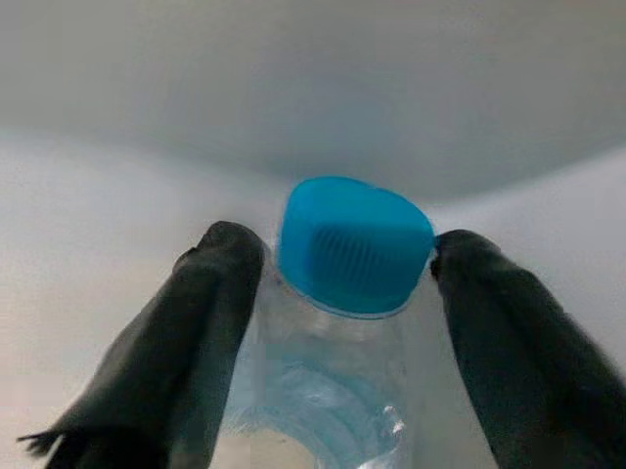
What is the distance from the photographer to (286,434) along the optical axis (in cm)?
10.5

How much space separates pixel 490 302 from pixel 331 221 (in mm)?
37

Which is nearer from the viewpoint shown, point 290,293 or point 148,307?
point 148,307

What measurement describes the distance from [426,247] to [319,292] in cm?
2.7

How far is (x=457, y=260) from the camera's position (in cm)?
8.3

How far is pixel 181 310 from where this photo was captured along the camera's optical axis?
61 mm

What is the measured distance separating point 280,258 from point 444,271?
1.48 inches

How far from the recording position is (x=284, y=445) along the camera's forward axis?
0.105 meters

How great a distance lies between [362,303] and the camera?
0.313 feet

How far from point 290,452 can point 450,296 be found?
6.3cm

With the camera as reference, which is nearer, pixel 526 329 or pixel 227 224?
pixel 526 329

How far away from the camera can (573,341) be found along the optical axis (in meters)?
0.060

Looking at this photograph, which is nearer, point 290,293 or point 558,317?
point 558,317

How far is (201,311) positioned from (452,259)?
0.176 ft

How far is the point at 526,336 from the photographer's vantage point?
0.200 feet

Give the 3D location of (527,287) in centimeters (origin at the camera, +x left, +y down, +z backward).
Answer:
(-3.8, 1.0, -6.9)

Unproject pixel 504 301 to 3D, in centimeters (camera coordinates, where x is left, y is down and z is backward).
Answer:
(-3.3, 1.2, -6.7)

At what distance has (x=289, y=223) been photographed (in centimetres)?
9.2

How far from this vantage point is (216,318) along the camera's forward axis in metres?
0.063

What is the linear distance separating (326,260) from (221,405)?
0.037m

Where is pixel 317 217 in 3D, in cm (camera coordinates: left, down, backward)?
(-0.1, -0.3, -9.0)
